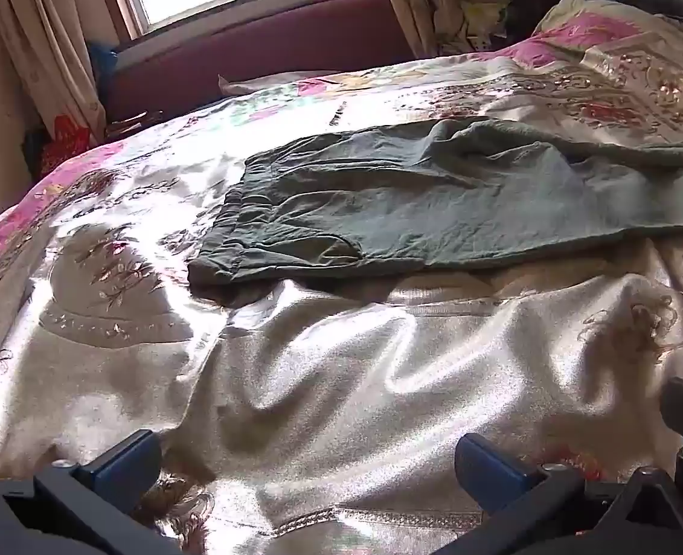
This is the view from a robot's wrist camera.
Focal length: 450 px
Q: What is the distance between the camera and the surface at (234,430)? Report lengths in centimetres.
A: 23.8 centimetres.
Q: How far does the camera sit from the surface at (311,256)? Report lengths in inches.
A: 14.8 inches.
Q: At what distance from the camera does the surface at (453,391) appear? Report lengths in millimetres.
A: 217 millimetres.
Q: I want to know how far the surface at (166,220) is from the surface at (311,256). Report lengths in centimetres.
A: 27.3 centimetres.
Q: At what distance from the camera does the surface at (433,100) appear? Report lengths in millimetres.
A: 777 millimetres.
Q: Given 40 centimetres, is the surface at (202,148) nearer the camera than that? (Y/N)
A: N.
